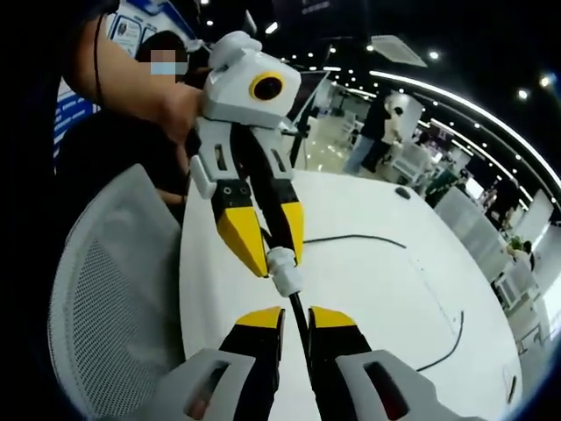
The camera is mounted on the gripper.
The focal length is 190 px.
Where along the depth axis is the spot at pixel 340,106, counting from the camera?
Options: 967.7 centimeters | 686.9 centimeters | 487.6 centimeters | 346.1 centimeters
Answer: 487.6 centimeters
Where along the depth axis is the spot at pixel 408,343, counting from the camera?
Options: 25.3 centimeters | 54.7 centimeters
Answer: 25.3 centimeters
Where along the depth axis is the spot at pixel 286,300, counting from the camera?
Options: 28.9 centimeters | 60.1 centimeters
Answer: 28.9 centimeters
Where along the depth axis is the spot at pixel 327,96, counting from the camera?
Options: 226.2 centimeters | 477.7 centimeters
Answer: 477.7 centimeters
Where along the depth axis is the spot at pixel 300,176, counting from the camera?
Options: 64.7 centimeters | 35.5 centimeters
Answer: 64.7 centimeters
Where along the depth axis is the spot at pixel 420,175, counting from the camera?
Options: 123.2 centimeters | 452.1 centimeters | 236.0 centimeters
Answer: 236.0 centimeters
